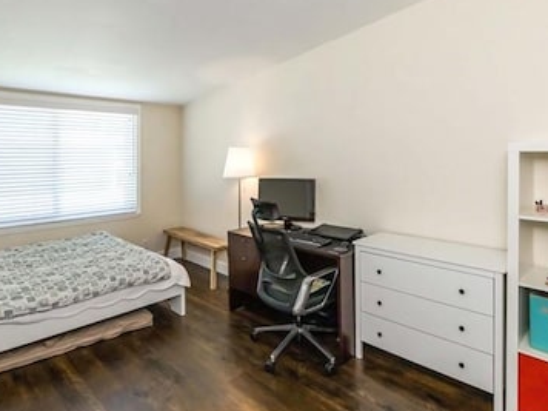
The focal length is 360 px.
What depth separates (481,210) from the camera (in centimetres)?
249

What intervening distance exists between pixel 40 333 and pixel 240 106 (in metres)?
2.77

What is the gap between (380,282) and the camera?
2556mm

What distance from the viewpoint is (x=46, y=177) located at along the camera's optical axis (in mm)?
3957

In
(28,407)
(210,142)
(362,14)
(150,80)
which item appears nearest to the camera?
(28,407)

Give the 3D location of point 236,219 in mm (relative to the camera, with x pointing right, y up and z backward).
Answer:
(-454, -125, -4189)

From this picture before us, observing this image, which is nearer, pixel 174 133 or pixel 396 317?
pixel 396 317

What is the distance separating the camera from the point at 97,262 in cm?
310

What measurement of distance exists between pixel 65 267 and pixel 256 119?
2285 mm

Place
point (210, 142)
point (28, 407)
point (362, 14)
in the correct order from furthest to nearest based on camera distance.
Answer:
point (210, 142) → point (362, 14) → point (28, 407)

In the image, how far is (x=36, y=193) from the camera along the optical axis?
3897mm

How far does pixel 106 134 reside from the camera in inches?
172

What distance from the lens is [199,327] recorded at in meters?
3.13

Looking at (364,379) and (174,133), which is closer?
(364,379)

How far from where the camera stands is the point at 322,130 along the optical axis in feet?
10.7

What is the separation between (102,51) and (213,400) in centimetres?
269

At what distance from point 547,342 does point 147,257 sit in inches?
109

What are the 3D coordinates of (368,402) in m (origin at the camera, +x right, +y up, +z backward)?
(0.52, -1.09, -2.27)

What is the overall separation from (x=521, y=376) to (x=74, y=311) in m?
2.77

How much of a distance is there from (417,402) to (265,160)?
238 centimetres

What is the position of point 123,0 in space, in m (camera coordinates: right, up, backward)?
(-0.96, 1.31, -2.09)

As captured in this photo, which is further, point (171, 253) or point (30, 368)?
point (171, 253)

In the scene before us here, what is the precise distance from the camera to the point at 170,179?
498cm
